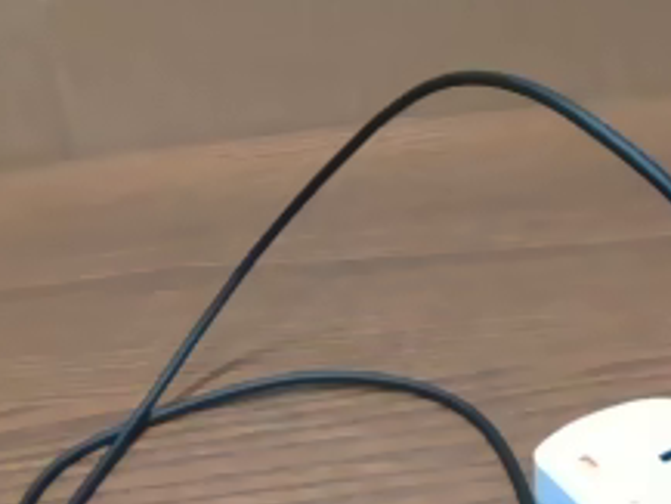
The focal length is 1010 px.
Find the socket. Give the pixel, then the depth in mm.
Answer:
(660, 499), 309 mm

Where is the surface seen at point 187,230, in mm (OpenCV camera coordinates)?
(-81, -12, 537)

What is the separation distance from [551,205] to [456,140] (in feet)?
0.316

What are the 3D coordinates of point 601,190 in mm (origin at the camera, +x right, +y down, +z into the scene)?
(135, -33, 528)

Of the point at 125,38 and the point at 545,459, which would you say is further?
the point at 125,38

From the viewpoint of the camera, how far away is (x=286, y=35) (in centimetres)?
60.9

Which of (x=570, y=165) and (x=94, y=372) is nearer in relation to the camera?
(x=94, y=372)

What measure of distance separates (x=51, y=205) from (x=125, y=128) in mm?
83

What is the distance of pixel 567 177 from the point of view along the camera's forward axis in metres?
0.542

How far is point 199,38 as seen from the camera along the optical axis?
0.609m

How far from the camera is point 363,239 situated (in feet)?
1.675

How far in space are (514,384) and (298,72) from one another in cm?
28.9

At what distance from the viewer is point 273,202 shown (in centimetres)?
55.5

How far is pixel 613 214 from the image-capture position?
0.505m

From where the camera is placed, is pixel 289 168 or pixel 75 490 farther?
pixel 289 168

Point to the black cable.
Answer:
[453, 85]

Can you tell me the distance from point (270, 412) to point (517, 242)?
15.9 centimetres

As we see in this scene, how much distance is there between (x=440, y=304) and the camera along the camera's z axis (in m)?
0.454

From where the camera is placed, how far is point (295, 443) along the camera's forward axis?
384mm
